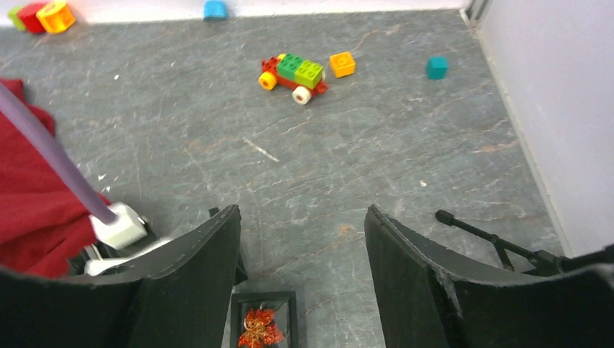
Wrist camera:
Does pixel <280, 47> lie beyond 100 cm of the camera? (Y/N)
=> N
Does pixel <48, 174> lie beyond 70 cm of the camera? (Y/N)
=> N
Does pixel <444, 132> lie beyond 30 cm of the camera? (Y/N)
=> Y
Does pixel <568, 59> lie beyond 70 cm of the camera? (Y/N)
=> N
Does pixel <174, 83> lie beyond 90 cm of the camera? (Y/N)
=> N
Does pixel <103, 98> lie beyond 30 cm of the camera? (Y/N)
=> Y
